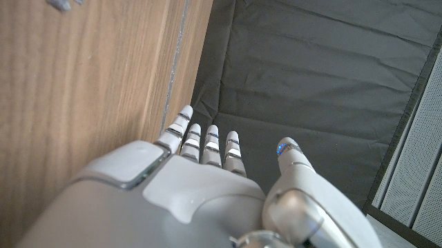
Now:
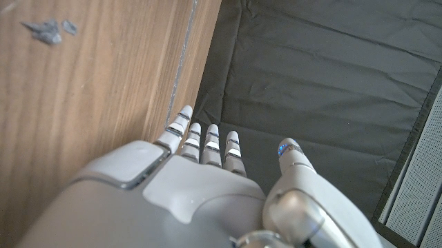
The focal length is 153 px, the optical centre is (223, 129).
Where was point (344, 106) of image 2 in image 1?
[338, 92]
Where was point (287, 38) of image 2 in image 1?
[281, 27]
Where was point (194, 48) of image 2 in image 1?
[190, 36]
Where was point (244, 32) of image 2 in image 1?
[238, 21]
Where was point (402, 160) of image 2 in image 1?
[394, 144]
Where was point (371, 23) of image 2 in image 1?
[363, 9]
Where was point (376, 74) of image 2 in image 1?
[369, 60]
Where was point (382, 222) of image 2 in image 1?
[376, 206]
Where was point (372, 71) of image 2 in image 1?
[365, 58]
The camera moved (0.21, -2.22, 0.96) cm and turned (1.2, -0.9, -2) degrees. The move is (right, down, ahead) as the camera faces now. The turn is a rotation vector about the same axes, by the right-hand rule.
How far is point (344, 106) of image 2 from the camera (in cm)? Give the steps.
Match in image 1: (338, 92)
Lens distortion: small
Without the rotation = (338, 92) rotated by (-1.2, 0.9, 2) degrees = (342, 99)
Shift in y = 99 - 106 = -7 px, too small to triangulate
Depth ≈ 58.2 cm
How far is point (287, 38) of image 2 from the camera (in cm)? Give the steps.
Match in image 1: (281, 27)
Lens distortion: small, but non-square pixels can throw off triangulation
Depth ≈ 53.6 cm
